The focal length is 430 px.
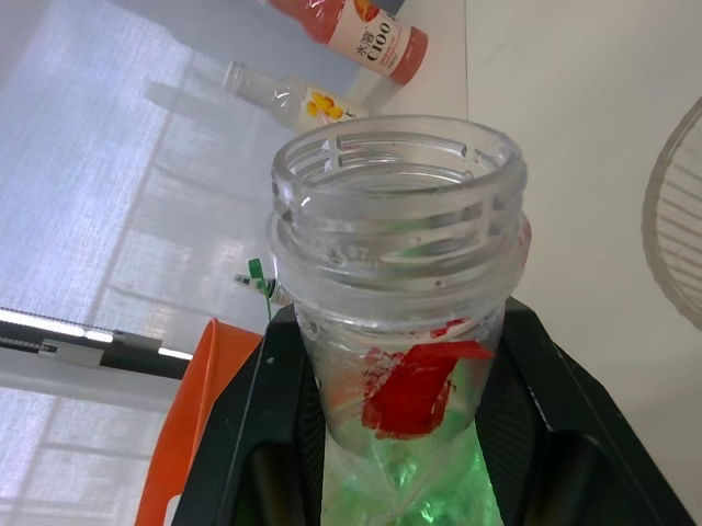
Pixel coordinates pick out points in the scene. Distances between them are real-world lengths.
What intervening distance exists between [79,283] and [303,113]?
1.501 ft

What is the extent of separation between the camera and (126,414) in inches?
24.86

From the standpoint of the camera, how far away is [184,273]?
751 millimetres

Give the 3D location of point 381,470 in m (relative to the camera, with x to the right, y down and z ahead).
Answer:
(0.006, 0.038, 0.077)

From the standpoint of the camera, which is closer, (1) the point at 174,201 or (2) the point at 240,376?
(2) the point at 240,376

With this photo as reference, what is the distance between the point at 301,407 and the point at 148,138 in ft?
2.824

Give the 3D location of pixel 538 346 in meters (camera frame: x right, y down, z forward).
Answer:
(0.029, 0.014, 0.067)

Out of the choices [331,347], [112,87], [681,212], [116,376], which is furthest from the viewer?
[112,87]

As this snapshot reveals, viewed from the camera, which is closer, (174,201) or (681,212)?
(681,212)

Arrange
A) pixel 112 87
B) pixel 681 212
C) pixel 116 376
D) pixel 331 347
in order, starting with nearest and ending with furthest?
pixel 331 347 → pixel 681 212 → pixel 116 376 → pixel 112 87

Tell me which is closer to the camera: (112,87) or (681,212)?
(681,212)

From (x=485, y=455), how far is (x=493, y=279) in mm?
37

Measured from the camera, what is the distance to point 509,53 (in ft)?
1.101

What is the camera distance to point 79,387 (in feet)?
2.036

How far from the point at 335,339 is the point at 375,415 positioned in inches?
0.56

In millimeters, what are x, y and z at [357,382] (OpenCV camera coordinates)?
(1, 18, 65)

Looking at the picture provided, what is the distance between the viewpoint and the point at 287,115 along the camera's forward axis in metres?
0.520

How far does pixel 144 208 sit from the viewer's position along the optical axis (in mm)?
759

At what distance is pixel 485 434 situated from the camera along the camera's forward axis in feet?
0.253

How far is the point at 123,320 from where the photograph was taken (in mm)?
685

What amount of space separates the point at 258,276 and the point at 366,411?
25.3 cm

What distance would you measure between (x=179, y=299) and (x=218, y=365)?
48.3cm

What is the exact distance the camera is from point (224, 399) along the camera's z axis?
63mm
